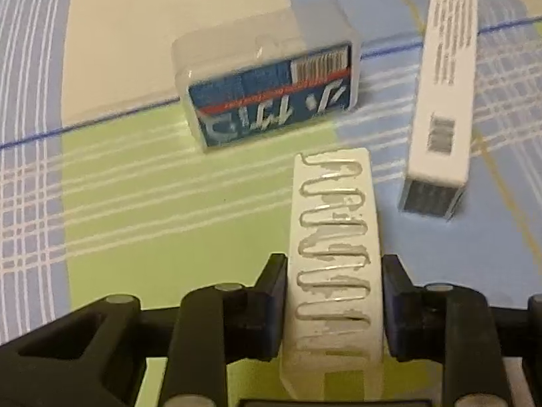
the blue label seen at (289, 91) max extent:
2.9 inches
viewer distance to the white holder seen at (334, 308):
5.1 inches
